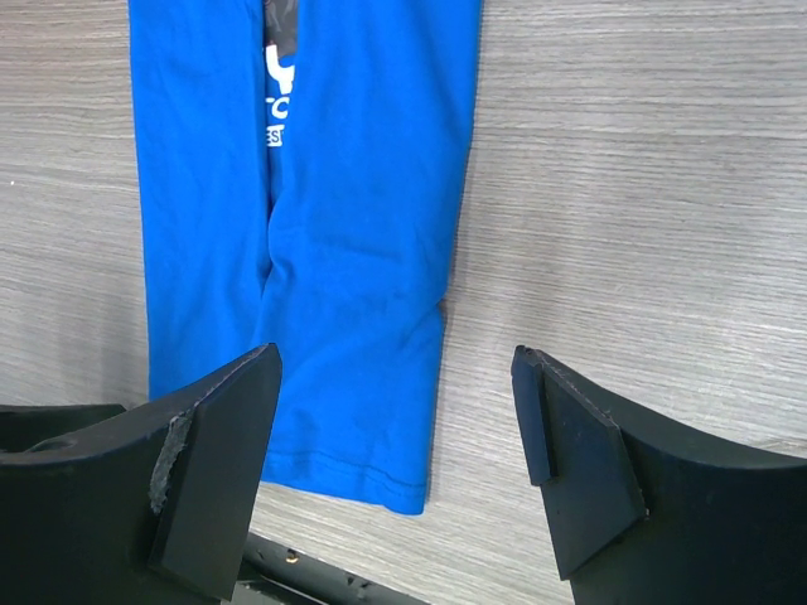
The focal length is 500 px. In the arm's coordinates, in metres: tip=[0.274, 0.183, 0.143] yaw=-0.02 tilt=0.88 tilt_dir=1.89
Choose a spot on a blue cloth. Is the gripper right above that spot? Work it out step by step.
Blue cloth: pixel (309, 246)
Going straight down, the gripper lands at: (488, 322)
Gap right in the image ≈ -0.104 m
Gap up in the image ≈ 0.042 m
Image right, in the arm's axes = (cos(yaw), sin(yaw)) = (cos(-0.02), sin(-0.02)) = (1.000, -0.020)
Image up, in the arm's axes = (-sin(yaw), cos(yaw)) = (0.020, 1.000)
Move = gap right · image right + gap up · image up = -0.104 · (1.000, -0.020) + 0.042 · (0.020, 1.000) = (-0.103, 0.044) m
Target = tip + move = (0.274, 0.183) + (-0.103, 0.044) = (0.171, 0.227) m
Distance to move = √((-0.103)² + 0.044²) = 0.112 m
Lined up (within 0.02 m)? 0.112 ≥ 0.02, so no
